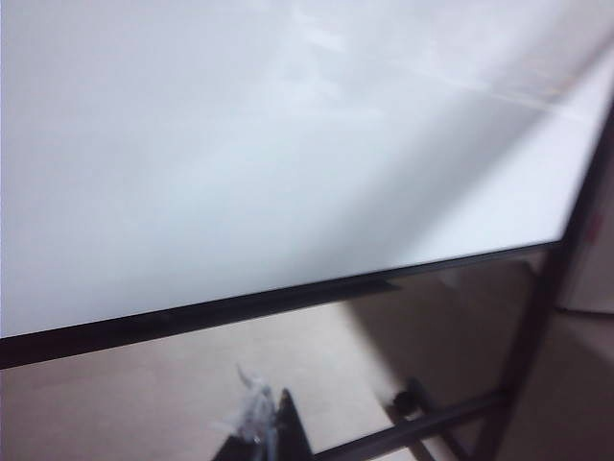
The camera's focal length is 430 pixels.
How far do the fingertips need to slide left or right to match up with the whiteboard at [240, 144] in millimeters?
63 millimeters left
In gripper-forward terms, how far away is the whiteboard at [240, 144] from the tips in millimeters?
327 millimeters
